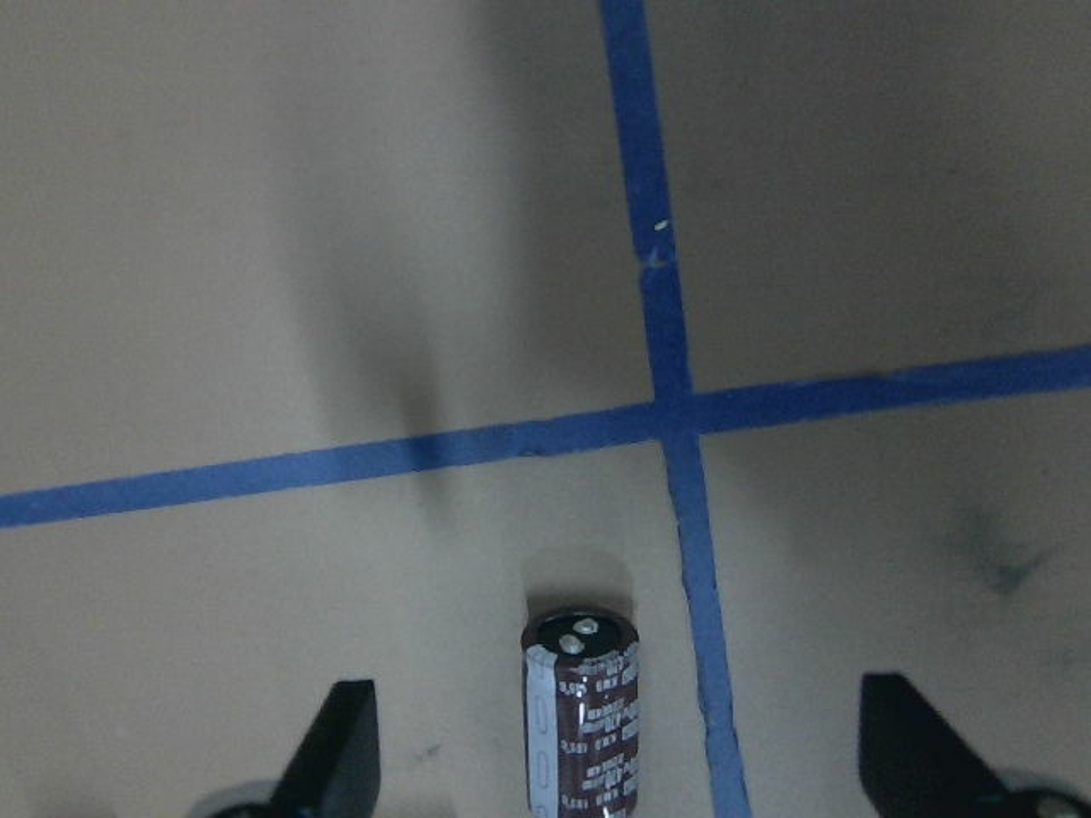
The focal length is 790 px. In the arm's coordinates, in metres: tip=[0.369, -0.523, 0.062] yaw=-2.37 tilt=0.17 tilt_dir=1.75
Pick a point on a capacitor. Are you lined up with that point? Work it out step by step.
Capacitor: at (582, 708)
Going straight down, the gripper lands at: (615, 568)
Offset right in the image ~ -0.007 m
Offset up in the image ~ -0.028 m
Image right, in the arm's axes = (cos(yaw), sin(yaw)) = (cos(-2.37), sin(-2.37)) = (-0.717, -0.697)
Image up, in the arm's axes = (-sin(yaw), cos(yaw)) = (0.697, -0.717)
Move = offset right * image right + offset up * image up = -0.007 * (-0.717, -0.697) + (-0.028) * (0.697, -0.717) = (-0.014, 0.025) m
Goal = tip + move = (0.369, -0.523) + (-0.014, 0.025) = (0.355, -0.498) m
Length of the move = sqrt((-0.014)**2 + 0.025**2) = 0.029 m
Lined up (within 0.02 m)? 0.029 >= 0.02, so no
